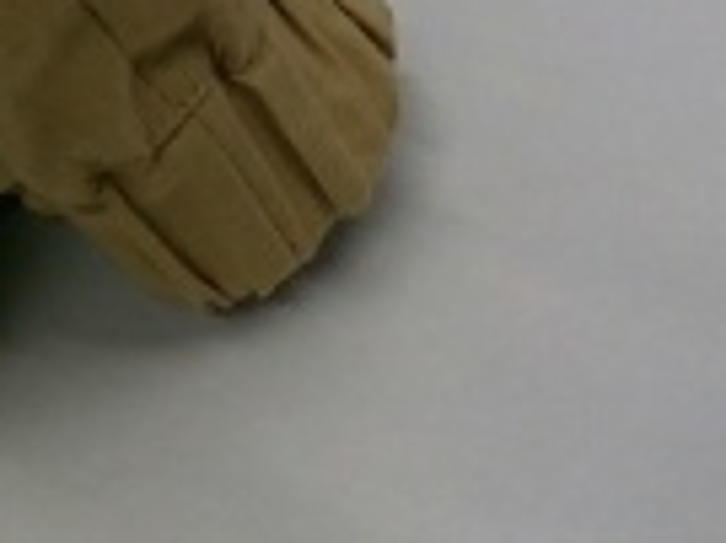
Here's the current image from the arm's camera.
Depth comparison of the point at x=561, y=8 and the point at x=384, y=293: the farther is the point at x=561, y=8.
Depth comparison of the point at x=685, y=13 and the point at x=298, y=405: the farther is the point at x=685, y=13.
Relative to the camera, the point at x=384, y=185 sits at a depth of 9.2 inches.
Out of the point at x=104, y=524 and the point at x=56, y=314, the one further from the camera is the point at x=56, y=314.
The vector from the point at x=384, y=293 to the point at x=298, y=405 has a length of 1.1 inches.
The distance from the point at x=104, y=524 to the point at x=56, y=314 is 2.0 inches.
